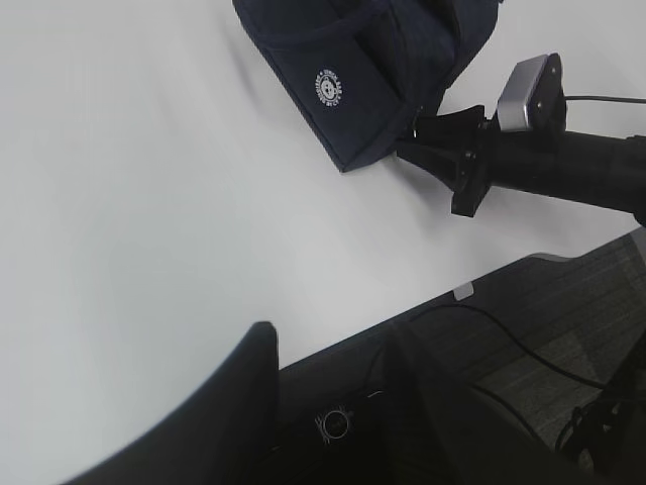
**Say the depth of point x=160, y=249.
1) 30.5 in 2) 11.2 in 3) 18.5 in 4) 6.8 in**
3

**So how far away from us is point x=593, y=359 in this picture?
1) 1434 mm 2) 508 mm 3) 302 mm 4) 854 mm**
1

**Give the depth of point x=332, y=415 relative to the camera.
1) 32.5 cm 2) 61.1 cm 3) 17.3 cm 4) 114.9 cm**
4

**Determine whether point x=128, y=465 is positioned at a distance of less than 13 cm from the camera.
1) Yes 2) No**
1

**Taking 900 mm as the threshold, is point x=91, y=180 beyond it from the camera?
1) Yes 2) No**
2

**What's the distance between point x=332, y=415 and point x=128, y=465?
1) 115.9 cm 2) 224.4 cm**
1

